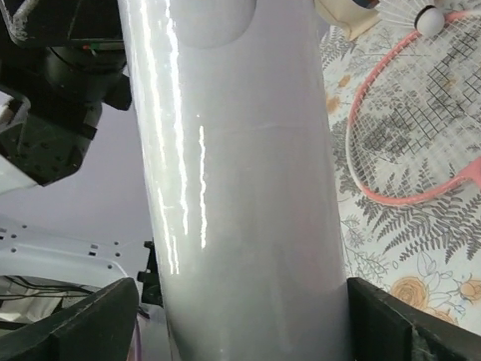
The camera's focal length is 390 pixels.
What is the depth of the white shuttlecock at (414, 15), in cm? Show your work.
Physical size: about 7.4 cm
Endpoints: (379, 15), (443, 15)
Size in the image = 443 - 379 = 64 px
Distance = focal length * physical size / size in the image = 390 * 7.4 / 64 = 45.1 cm
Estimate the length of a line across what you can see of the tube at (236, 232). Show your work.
Physical size: about 5.7 cm
Endpoints: (155, 242), (338, 221)
Size in the image = sqrt((338 - 155)^2 + (242 - 221)^2) = 184 px
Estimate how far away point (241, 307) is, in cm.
10.8
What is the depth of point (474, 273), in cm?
29.9
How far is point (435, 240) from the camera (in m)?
0.34
